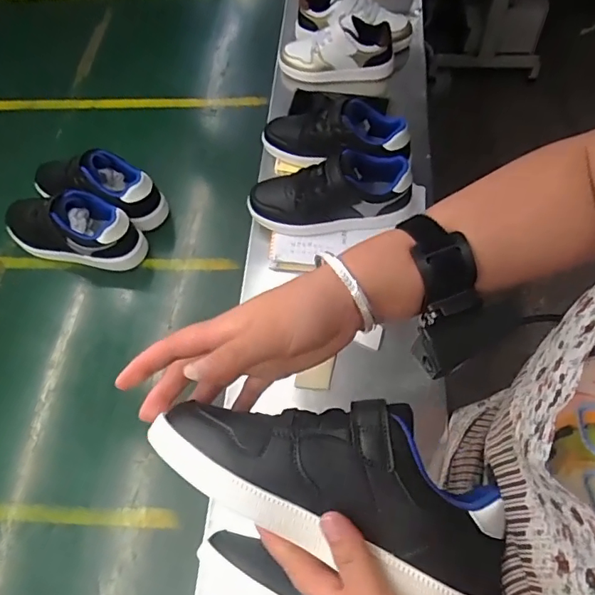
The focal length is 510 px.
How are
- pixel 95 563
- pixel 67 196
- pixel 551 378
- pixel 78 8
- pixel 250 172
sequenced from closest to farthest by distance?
pixel 551 378 < pixel 95 563 < pixel 67 196 < pixel 78 8 < pixel 250 172

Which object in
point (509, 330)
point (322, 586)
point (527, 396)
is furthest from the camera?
point (509, 330)

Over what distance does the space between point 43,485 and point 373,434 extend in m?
0.505

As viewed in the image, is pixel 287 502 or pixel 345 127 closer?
pixel 287 502

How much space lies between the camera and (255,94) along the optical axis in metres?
0.911

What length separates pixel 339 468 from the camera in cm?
28.7

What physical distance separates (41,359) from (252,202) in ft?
1.206

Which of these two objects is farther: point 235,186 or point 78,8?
point 235,186

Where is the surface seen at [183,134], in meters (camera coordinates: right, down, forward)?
(-0.298, -0.427, 1.351)

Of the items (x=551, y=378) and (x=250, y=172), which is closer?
(x=551, y=378)

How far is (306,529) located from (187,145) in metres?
1.256

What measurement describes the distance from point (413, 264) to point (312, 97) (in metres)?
0.662

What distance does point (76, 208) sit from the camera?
73.5 centimetres

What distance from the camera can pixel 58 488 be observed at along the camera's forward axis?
627mm

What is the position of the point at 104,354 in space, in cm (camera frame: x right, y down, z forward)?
(-25.1, 7.5, 66.7)

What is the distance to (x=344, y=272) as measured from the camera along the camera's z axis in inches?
12.32

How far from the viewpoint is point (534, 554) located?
221 millimetres

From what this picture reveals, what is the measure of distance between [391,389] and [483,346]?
281 millimetres

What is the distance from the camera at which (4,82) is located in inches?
51.09

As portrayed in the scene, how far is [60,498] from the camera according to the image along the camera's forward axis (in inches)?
24.64

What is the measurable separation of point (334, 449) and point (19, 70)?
1374 mm

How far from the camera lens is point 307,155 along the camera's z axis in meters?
0.752

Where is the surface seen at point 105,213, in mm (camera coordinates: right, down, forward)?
(-277, -122, 746)
